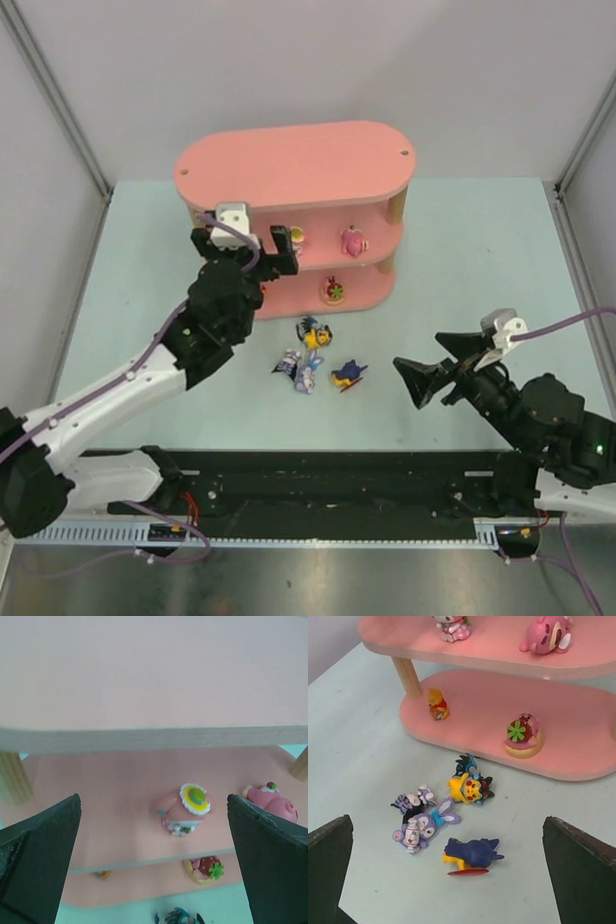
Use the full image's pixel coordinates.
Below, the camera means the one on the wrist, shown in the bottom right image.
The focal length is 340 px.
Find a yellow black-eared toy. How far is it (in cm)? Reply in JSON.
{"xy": [469, 783], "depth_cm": 45.5}
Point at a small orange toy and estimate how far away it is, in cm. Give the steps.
Location: (438, 707)
Edge pixels: (433, 689), (441, 719)
Apparent span = √((441 - 433)² + (719 - 689)²) = 31 px
True span ≈ 4.9 cm
Distance = focal length × true span / apparent span = 340 × 4.9 / 31 = 53.7 cm
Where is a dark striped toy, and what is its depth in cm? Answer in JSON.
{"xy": [411, 803], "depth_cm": 47.0}
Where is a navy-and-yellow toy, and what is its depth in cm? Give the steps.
Location: (471, 853)
Edge pixels: (443, 856), (503, 856)
Apparent span = 503 - 443 = 60 px
True span ≈ 7.2 cm
Distance = focal length × true span / apparent span = 340 × 7.2 / 60 = 40.8 cm
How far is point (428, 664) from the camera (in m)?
0.71
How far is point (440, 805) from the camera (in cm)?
46.1
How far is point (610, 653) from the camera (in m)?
0.31
